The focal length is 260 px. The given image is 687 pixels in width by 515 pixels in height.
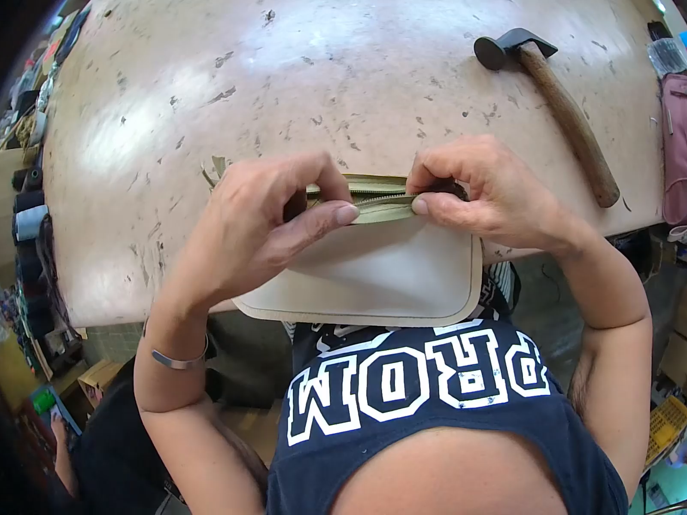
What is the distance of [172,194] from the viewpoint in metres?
0.229

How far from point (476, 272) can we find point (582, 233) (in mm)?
90

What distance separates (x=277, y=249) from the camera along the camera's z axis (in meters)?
0.128

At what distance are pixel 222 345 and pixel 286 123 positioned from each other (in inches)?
43.81

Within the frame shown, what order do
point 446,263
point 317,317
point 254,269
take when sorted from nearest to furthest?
point 254,269
point 446,263
point 317,317

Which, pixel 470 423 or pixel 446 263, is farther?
pixel 446 263

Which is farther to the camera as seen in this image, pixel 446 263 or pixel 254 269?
pixel 446 263

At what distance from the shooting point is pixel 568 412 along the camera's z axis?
0.405 feet

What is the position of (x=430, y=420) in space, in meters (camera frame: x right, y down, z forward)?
(0.056, 0.112, 0.148)

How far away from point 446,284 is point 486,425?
4.49 inches

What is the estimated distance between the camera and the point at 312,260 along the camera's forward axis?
0.194 meters

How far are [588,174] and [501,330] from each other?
0.593 feet

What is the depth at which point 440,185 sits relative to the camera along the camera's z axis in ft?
0.540

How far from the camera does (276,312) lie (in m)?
0.236

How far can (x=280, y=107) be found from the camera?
0.200 metres

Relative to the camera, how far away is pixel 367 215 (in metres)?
0.164

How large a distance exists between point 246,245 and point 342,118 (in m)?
0.140

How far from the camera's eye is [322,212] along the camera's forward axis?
0.459ft

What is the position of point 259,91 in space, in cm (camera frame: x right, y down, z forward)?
(-8.1, -15.0, 19.8)

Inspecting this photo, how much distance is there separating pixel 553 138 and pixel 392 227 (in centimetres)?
18.6

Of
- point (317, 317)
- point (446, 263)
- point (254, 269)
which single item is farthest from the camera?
point (317, 317)

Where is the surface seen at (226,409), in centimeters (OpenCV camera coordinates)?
(-67.2, 81.8, 116.8)

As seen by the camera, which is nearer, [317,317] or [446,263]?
[446,263]
